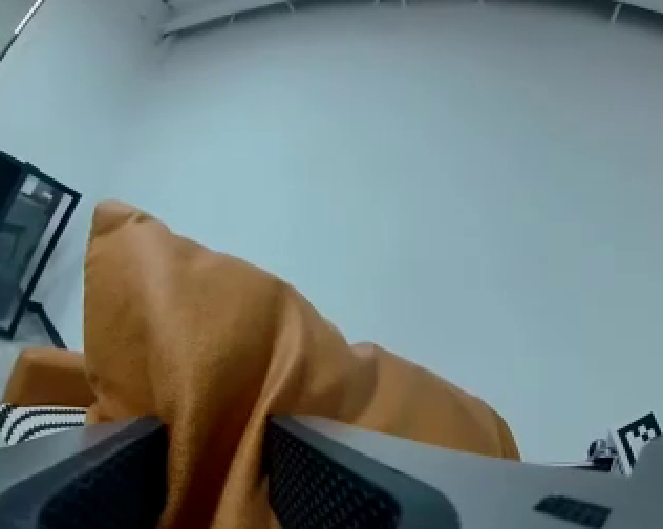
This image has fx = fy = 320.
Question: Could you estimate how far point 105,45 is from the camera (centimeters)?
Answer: 177 centimeters.

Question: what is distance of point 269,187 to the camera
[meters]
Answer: 1.41 meters.

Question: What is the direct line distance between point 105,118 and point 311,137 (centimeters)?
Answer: 187 centimeters.

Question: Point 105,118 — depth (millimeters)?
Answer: 1967 millimeters.

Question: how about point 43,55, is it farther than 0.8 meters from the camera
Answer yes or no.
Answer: Yes.

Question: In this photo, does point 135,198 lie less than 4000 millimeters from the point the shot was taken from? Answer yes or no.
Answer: Yes.

